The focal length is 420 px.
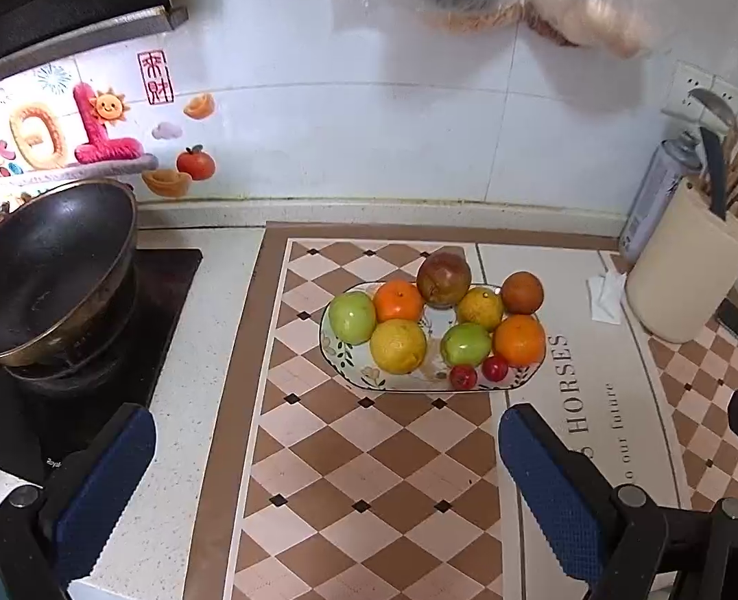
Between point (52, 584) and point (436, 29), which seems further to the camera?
point (436, 29)

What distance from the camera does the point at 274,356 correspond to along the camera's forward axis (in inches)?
20.06

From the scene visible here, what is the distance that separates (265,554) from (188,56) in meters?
0.597

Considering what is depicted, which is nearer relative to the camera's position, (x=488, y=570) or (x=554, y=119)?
(x=488, y=570)

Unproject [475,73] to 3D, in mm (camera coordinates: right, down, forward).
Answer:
(146, -292, 483)

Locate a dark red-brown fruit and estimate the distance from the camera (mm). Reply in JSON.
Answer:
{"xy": [444, 279], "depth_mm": 498}

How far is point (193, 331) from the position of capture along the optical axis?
526mm

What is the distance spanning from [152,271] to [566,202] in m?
0.684

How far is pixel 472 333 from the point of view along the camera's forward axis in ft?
1.552

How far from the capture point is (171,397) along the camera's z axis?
463 millimetres

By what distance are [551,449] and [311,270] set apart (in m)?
0.533

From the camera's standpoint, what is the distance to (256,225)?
26.18 inches

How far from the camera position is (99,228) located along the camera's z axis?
0.502m

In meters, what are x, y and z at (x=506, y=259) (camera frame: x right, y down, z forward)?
(0.215, -0.061, 0.632)

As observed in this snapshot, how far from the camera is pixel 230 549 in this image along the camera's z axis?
35.6 cm

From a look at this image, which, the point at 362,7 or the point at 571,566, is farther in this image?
the point at 362,7

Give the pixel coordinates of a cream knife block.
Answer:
(689, 270)

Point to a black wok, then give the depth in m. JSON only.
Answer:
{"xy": [44, 274], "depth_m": 0.491}

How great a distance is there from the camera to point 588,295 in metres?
0.590

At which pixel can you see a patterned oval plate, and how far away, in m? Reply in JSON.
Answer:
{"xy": [394, 382], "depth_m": 0.479}

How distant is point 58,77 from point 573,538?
2.379ft

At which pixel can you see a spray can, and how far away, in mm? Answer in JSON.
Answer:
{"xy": [658, 191], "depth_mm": 532}
